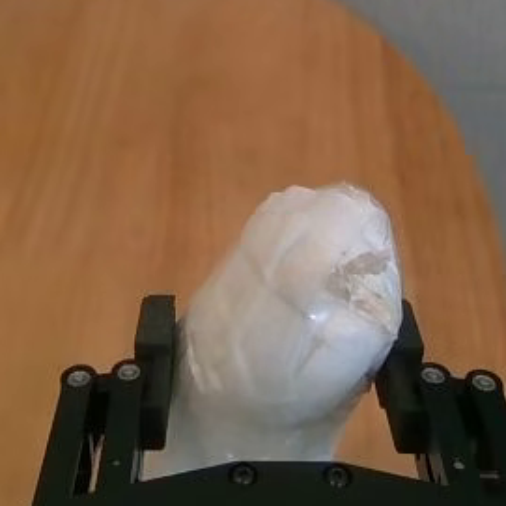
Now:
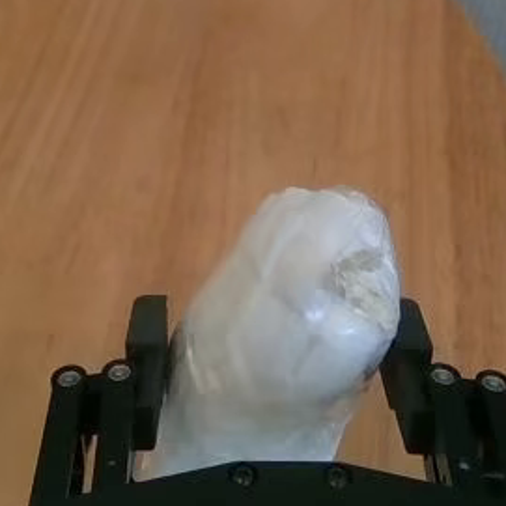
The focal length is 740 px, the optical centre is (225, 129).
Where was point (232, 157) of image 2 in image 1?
[213, 197]
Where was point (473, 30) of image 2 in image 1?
[408, 66]
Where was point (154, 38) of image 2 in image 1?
[135, 107]
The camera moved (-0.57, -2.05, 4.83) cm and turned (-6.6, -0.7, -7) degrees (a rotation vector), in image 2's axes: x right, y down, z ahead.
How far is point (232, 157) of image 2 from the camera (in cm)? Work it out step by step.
Match in image 1: (213, 197)
Lens distortion: small
With the camera's turn undone = (213, 197) rotated by (6.6, 0.7, 7) degrees = (219, 110)
Parallax in y = 110 - 157 = -47 px
Pixels from centre = 110 - 129 = -19 px
Depth = (focal length × move down - pixels from centre × move ahead) / parallax = (740 × (-2.05) - (-19) × 4.83) / (-47) = (-1517 - (-91.77)) / (-47) = -1425.23 / (-47) = 30.3 cm
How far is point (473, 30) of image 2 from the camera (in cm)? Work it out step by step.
Match in image 1: (408, 66)
Lens distortion: small
With the camera's turn undone = (408, 66) rotated by (6.6, 0.7, 7) degrees = (432, 3)
Parallax in x = 432 - 473 = -41 px
Pixels from centre = 432 - 225 = 207 px
Depth = (focal length × move right - pixels from centre × move ahead) / parallax = (740 × (-0.57) - 207 × 4.83) / (-41) = (-421.8 - 999.81) / (-41) = -1421.61 / (-41) = 34.7 cm
